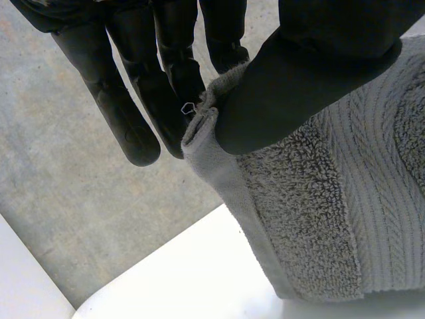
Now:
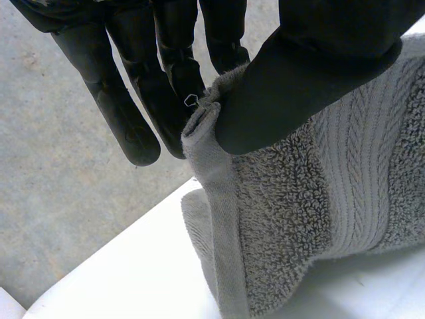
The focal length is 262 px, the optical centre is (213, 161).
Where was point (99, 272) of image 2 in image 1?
[144, 284]
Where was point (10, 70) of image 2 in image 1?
[78, 85]
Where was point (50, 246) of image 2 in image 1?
[99, 252]
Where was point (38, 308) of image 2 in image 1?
[86, 310]
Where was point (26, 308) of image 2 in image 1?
[75, 308]
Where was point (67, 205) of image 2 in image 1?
[117, 213]
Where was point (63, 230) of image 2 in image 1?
[112, 237]
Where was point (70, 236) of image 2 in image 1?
[117, 243]
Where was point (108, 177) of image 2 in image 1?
[156, 189]
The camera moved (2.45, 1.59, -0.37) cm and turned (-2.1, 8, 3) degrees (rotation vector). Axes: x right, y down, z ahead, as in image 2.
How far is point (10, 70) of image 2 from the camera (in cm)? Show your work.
Match in image 1: (78, 85)
Lens distortion: small
Corrected for the turn = (78, 85) rotated by (2.1, -8, -3) degrees = (21, 76)
Disparity in x = 21 - 10 = 11 px
Pixels from centre = 21 - 213 = -192 px
Depth = (focal length × move right - pixels from centre × move ahead) / disparity = (262 × 2.45 - (-192) × (-0.37)) / 11 = (641.9 - 71.04) / 11 = 570.86 / 11 = 51.9 cm
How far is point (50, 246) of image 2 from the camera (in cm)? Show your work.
Match in image 1: (99, 252)
Lens distortion: small
Corrected for the turn = (99, 252) rotated by (2.1, -8, -3) degrees = (59, 255)
Disparity in x = 59 - 50 = 9 px, too small to triangulate
Estimated depth ≈ 56.1 cm
